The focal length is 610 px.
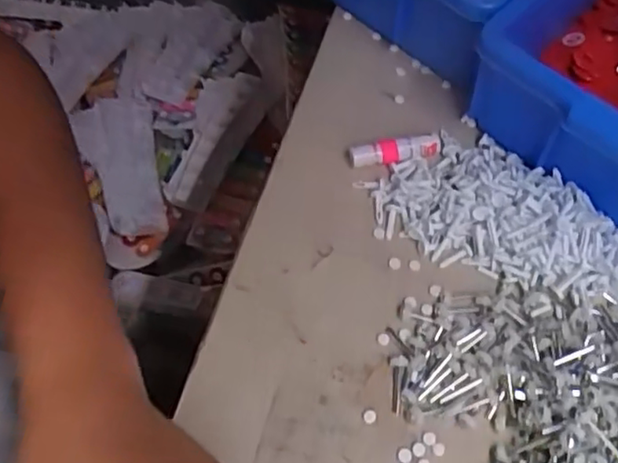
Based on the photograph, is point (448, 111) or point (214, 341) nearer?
point (214, 341)

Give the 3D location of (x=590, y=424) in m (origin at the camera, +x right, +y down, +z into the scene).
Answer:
(0.160, 0.109, 0.331)

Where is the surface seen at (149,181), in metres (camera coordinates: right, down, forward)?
(-0.225, -0.074, 0.928)

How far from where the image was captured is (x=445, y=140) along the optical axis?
44.6cm

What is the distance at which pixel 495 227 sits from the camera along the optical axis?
39.2 cm

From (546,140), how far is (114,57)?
84.9 cm

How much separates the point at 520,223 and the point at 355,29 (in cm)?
23.0

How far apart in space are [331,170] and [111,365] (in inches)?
7.84

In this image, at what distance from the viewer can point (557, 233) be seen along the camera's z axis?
0.38 meters

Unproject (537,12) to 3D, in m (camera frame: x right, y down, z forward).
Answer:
(0.155, -0.148, 0.392)

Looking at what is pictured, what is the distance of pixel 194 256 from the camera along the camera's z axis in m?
0.88

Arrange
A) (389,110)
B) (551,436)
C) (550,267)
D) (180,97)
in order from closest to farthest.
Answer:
(551,436) → (550,267) → (389,110) → (180,97)

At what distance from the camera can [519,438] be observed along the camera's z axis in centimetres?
34.8

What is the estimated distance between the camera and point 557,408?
33.5cm

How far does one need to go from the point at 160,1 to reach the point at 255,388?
910 millimetres

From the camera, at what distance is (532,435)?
0.34 metres

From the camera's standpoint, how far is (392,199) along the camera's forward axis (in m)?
0.42

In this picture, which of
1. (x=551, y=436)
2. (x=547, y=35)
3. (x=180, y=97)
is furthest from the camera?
(x=180, y=97)

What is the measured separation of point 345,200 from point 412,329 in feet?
0.34

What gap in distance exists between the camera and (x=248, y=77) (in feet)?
3.14

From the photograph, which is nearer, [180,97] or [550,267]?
[550,267]

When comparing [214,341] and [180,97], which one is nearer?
[214,341]

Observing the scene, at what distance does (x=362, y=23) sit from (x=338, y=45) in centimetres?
2.7
